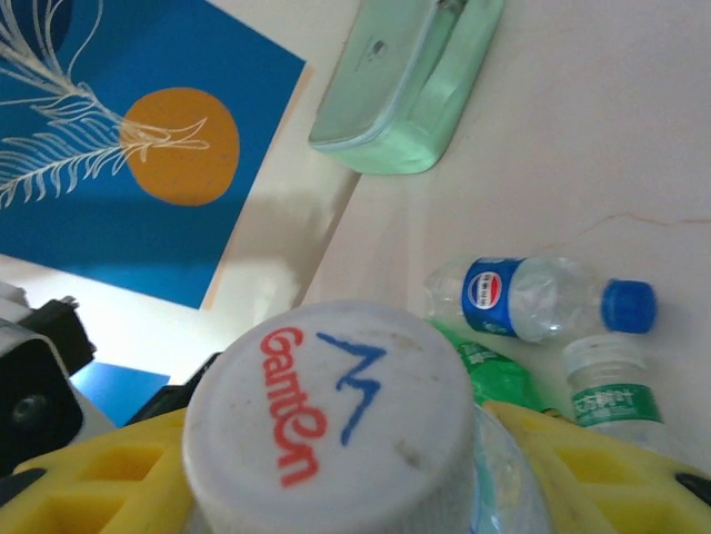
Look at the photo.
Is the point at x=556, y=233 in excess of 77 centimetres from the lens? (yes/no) No.
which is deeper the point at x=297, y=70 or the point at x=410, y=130 Farther: the point at x=297, y=70
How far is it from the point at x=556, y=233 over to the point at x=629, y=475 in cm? They're about 30.1 centimetres apart.
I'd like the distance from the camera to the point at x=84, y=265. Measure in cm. 60.1 centimetres from the camera.
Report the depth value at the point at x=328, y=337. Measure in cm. Depth: 7.3 centimetres.
